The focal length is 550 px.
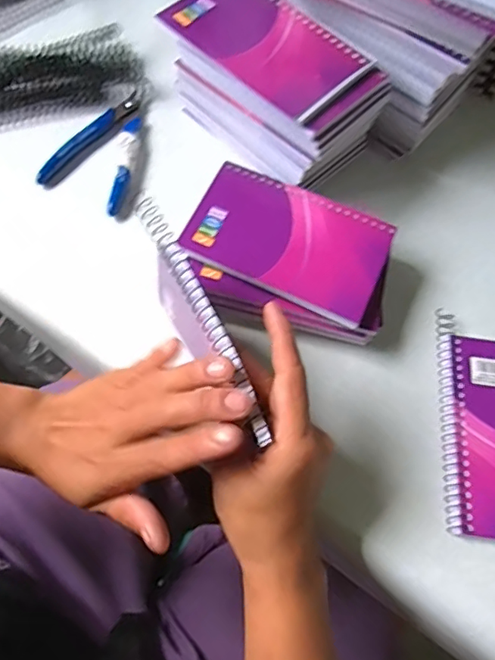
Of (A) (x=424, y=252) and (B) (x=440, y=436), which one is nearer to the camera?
(B) (x=440, y=436)

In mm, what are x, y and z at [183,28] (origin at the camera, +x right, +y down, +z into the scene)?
(-44, -208, 374)

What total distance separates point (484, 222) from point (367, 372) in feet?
0.534

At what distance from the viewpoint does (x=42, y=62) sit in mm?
450

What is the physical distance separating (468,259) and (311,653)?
0.289m

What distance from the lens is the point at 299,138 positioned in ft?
1.158

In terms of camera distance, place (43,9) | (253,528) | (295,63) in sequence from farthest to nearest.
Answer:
(43,9) → (295,63) → (253,528)

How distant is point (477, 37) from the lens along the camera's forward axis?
1.104ft

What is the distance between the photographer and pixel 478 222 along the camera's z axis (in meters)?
0.435

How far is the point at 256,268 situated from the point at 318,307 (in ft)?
0.155

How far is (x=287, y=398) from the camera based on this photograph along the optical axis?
280mm

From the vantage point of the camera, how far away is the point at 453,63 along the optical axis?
1.188 ft

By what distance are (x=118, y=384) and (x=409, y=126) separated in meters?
0.290

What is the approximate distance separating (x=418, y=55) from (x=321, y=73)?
0.067m

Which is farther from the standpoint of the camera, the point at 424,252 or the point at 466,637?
the point at 424,252

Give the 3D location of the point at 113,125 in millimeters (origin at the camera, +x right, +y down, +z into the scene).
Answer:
(-110, -167, 439)

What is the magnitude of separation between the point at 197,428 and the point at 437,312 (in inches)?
8.24

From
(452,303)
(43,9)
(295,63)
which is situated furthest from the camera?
(43,9)

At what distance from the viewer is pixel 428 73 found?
37.4cm

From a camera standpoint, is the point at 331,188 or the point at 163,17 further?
the point at 331,188

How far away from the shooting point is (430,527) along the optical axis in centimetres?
33.6

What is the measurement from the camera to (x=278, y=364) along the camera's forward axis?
28.6 centimetres

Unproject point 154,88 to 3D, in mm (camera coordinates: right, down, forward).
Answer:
(-80, -207, 463)
